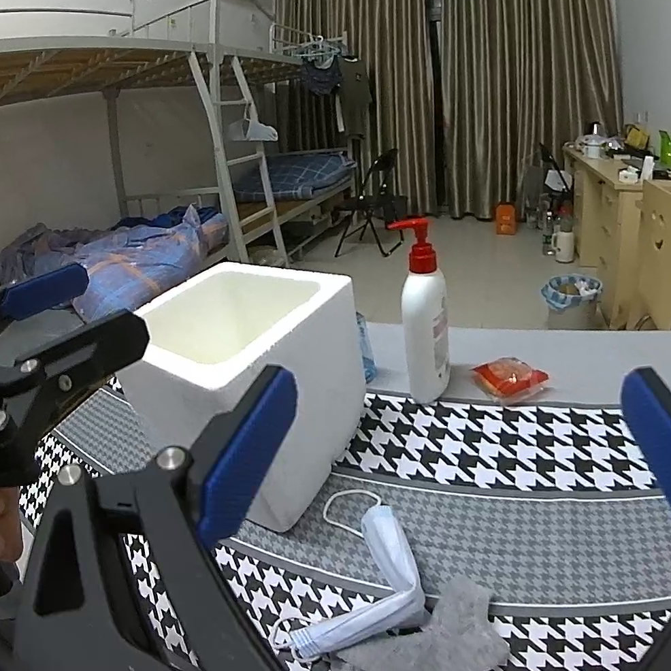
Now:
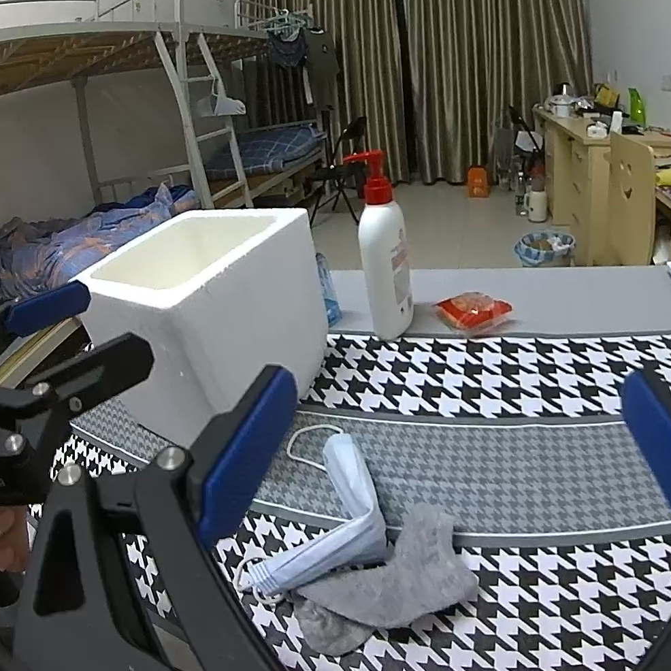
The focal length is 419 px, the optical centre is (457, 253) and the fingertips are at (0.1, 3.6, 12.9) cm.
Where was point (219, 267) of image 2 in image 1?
[265, 345]
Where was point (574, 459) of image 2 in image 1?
[604, 534]
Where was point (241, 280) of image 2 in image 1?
[285, 355]
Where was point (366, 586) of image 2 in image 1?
[403, 651]
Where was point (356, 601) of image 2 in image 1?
[394, 664]
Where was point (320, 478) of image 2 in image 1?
[356, 543]
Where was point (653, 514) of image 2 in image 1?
out of view
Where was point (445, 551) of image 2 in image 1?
[481, 622]
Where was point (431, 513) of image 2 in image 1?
[470, 587]
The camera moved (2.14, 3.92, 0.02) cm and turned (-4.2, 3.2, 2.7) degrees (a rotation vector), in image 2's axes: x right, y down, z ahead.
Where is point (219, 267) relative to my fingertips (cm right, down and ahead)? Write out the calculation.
Same point in image 1: (265, 345)
Lens distortion: too large to triangulate
Depth ≈ 24.9 cm
Right of the camera ≈ -16.1 cm
Down from the camera ≈ 1.0 cm
From the fingertips = (right, down, depth) - fingertips = (-16.1, 1.0, 24.9) - (0.1, 3.6, 12.9) = (-16.2, -2.6, 12.0) cm
Is that point where the fingertips would close? no
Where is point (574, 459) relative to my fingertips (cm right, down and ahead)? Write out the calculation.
Same point in image 1: (604, 534)
Lens distortion: too large to triangulate
Depth ≈ 28.0 cm
Right of the camera ≈ 8.8 cm
Down from the camera ≈ 15.6 cm
From the fingertips = (right, down, depth) - fingertips = (8.8, 15.6, 28.0) - (0.1, 3.6, 12.9) = (8.7, 12.0, 15.1) cm
Is that point where the fingertips would close? no
